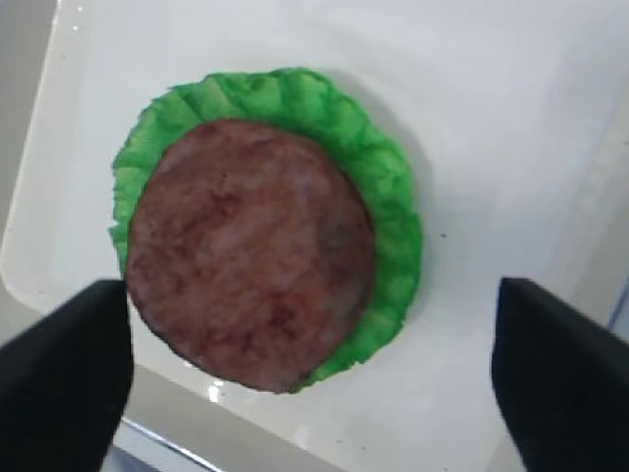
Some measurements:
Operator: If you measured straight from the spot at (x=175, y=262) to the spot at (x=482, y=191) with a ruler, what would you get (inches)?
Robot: About 4.3 inches
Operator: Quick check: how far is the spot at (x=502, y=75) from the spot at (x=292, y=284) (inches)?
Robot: About 4.0 inches
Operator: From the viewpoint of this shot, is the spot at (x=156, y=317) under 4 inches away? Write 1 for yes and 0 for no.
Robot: 0
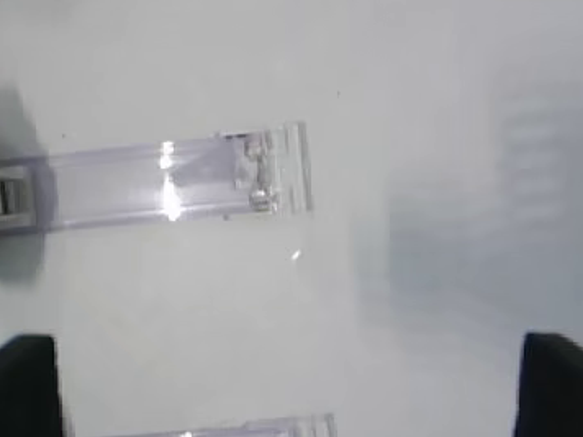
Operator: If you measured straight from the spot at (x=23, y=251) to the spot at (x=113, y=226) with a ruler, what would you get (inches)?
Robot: About 1.6 inches
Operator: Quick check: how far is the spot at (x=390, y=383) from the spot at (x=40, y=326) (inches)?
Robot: About 6.0 inches
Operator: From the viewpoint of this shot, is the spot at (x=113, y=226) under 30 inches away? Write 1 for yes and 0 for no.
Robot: 1
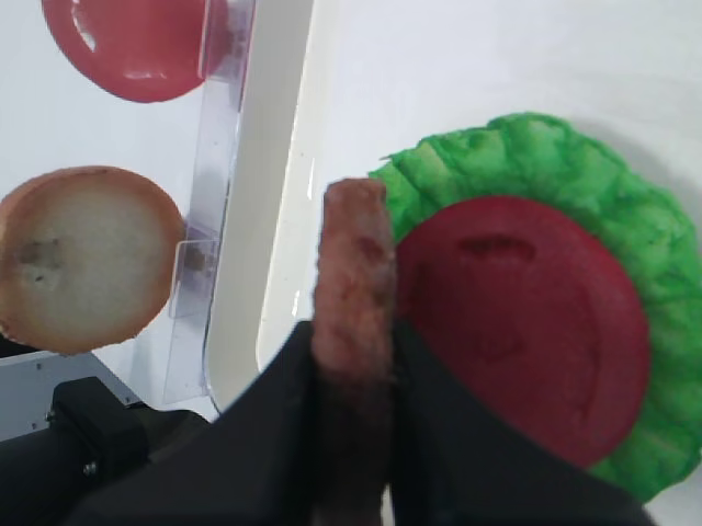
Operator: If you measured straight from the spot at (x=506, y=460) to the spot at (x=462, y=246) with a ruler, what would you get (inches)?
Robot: About 3.7 inches
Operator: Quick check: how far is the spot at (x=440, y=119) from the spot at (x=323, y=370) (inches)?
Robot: About 4.9 inches
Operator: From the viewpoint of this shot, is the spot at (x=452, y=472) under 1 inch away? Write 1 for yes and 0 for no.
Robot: 0
